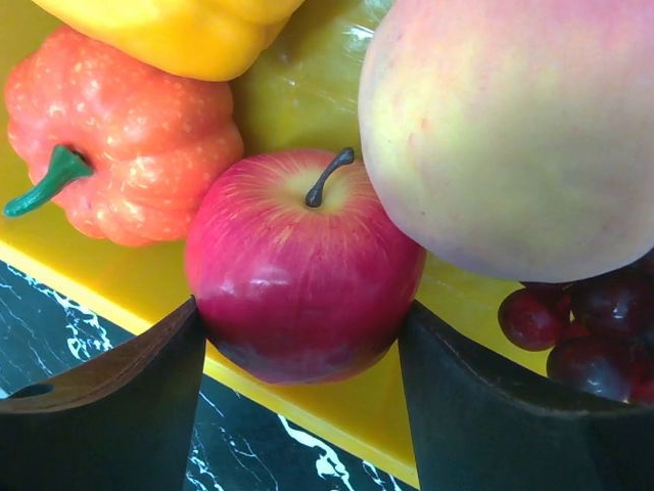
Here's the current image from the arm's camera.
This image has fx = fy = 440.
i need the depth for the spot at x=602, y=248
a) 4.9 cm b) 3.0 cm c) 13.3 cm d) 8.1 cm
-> d
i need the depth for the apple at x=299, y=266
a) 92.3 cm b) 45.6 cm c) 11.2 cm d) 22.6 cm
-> c
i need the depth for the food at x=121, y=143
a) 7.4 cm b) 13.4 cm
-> b
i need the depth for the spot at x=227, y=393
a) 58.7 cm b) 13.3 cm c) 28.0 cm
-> c
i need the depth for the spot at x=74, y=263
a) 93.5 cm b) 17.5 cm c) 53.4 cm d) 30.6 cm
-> b
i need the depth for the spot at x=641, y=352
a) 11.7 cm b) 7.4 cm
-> a
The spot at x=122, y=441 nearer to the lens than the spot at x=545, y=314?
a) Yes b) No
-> a
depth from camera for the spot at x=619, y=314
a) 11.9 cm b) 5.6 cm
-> a
